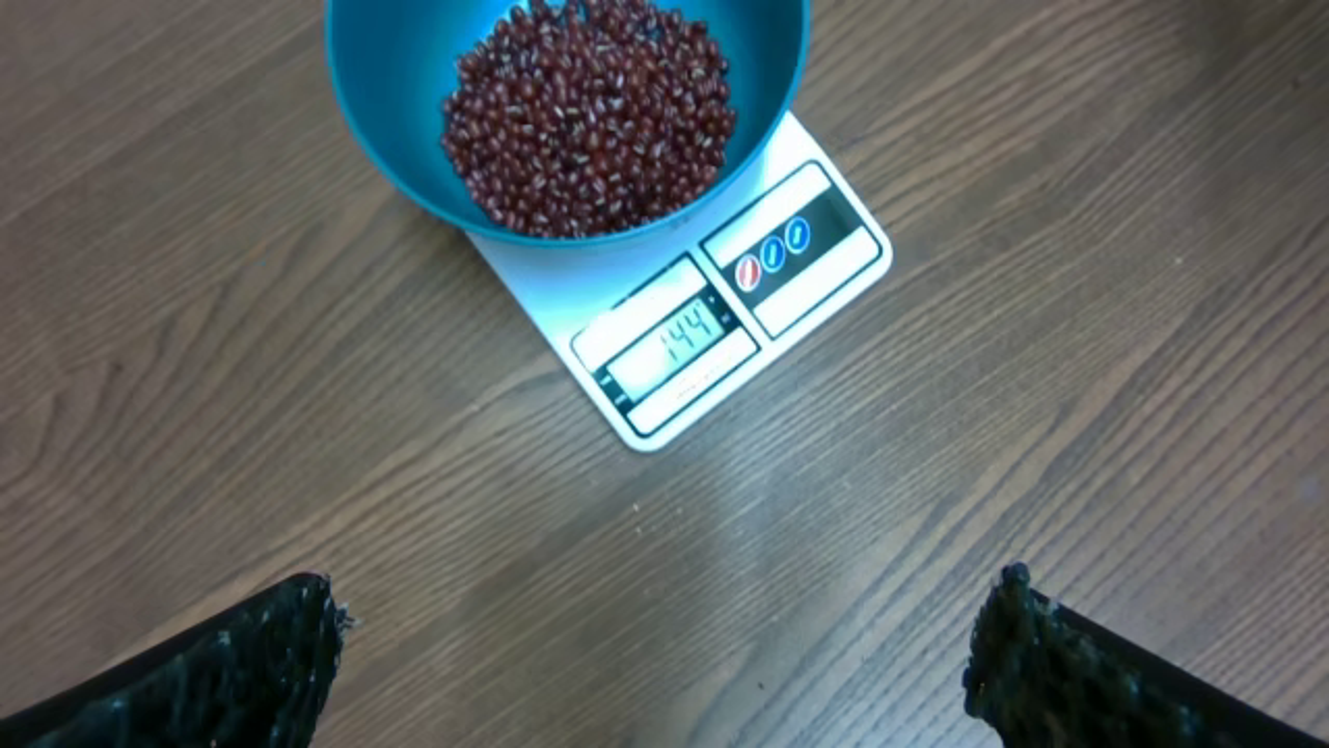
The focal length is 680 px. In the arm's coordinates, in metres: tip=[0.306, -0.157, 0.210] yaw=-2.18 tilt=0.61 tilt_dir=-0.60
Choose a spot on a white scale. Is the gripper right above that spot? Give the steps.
White scale: pixel (671, 310)
Spot straight below the gripper: (667, 521)
Offset right in the image ≈ 0.002 m
Offset up in the image ≈ 0.094 m
Image right, in the arm's axes = (cos(yaw), sin(yaw)) = (cos(-2.18), sin(-2.18)) = (-0.572, -0.820)
Image up, in the arm's axes = (-sin(yaw), cos(yaw)) = (0.820, -0.572)
Move = offset right * image right + offset up * image up = 0.002 * (-0.572, -0.820) + 0.094 * (0.820, -0.572) = (0.076, -0.055) m
Goal = tip + move = (0.306, -0.157) + (0.076, -0.055) = (0.382, -0.212) m
Distance to move = sqrt(0.076^2 + (-0.055)^2) = 0.094 m
Lined up (within 0.02 m)? 0.094 >= 0.02, so no
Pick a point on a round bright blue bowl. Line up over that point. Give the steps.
Round bright blue bowl: pixel (399, 40)
Spot straight below the gripper: (667, 521)
Offset right in the image ≈ -0.106 m
Offset up in the image ≈ 0.189 m
Image right, in the arm's axes = (cos(yaw), sin(yaw)) = (cos(-2.18), sin(-2.18)) = (-0.572, -0.820)
Image up, in the arm's axes = (-sin(yaw), cos(yaw)) = (0.820, -0.572)
Move = offset right * image right + offset up * image up = -0.106 * (-0.572, -0.820) + 0.189 * (0.820, -0.572) = (0.216, -0.021) m
Goal = tip + move = (0.306, -0.157) + (0.216, -0.021) = (0.522, -0.178) m
Distance to move = sqrt(0.216^2 + (-0.021)^2) = 0.217 m
Lined up before the move (within 0.02 m)? 0.217 >= 0.02, so no
